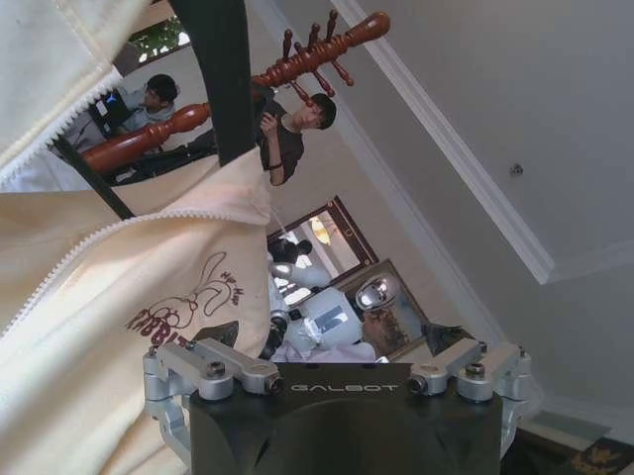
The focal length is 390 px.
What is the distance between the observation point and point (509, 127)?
2.378m

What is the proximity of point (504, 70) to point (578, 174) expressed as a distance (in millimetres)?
713

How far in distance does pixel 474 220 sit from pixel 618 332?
1160 mm

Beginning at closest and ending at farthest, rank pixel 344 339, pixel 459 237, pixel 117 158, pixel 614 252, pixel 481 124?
pixel 117 158
pixel 344 339
pixel 614 252
pixel 481 124
pixel 459 237

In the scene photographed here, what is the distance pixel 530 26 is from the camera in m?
1.926

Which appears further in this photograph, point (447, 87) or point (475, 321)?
point (475, 321)

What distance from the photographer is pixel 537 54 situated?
197.0 centimetres

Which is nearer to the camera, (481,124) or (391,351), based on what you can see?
(481,124)

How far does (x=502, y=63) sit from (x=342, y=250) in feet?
6.575

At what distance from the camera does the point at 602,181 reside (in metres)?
1.997

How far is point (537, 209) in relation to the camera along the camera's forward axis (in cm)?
251.5

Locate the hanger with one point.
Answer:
[220, 69]

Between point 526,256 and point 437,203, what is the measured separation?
0.920 meters

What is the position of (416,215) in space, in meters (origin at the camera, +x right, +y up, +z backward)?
(1.021, 0.247, -3.814)

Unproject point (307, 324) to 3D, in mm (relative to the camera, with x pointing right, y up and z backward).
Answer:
(-23, -389, -1800)

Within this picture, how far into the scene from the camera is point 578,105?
6.280ft

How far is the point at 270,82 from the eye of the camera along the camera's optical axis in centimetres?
139.5

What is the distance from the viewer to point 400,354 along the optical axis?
3.449m
